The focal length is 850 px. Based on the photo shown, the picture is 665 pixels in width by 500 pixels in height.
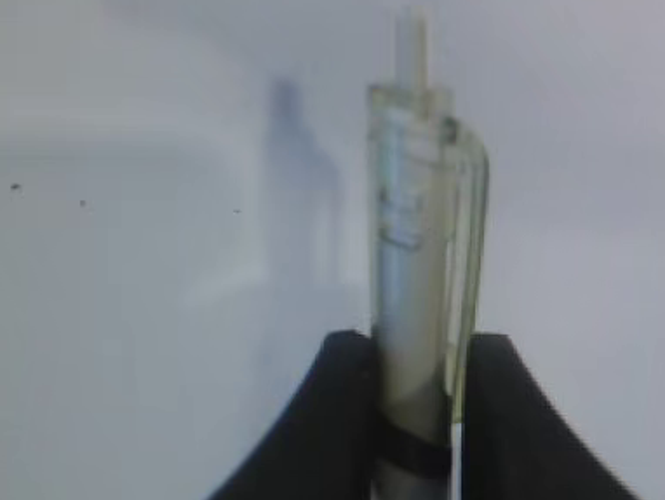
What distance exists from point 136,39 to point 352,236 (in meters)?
0.06

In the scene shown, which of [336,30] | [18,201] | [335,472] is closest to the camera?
[335,472]

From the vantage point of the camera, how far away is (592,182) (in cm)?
18.1

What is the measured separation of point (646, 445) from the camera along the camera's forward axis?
0.19 m

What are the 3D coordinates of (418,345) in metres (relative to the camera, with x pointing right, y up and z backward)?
(0.011, -0.012, -0.111)

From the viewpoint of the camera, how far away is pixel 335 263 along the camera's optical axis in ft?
0.64

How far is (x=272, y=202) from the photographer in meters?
0.19

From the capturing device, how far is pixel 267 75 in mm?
186

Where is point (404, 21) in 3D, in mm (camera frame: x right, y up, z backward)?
(15, 48, -178)

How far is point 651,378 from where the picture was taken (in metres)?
0.19

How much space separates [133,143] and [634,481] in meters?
0.14

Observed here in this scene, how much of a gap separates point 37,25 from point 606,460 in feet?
0.52

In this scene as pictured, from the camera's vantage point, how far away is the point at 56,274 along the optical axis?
0.20 m

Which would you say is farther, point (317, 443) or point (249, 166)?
point (249, 166)

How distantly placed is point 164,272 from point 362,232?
4.7cm

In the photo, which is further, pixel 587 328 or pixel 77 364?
pixel 77 364

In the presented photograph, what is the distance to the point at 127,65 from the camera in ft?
0.62

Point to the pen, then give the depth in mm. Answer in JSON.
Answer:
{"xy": [418, 255], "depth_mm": 107}
